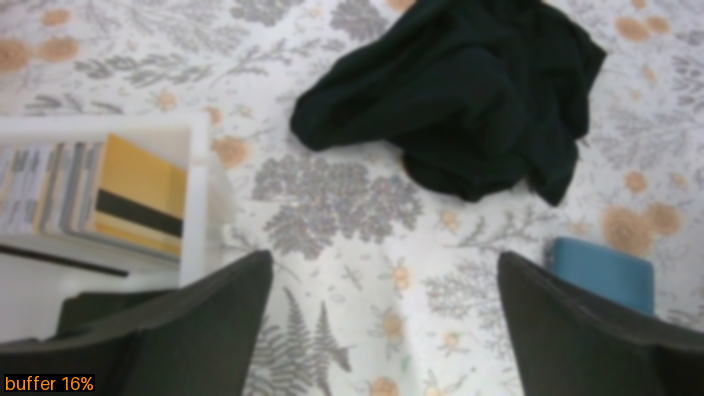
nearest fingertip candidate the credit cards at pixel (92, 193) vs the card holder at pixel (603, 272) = The credit cards.
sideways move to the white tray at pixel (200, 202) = 0.098 metres left.
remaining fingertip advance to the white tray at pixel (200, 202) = 0.055 metres.
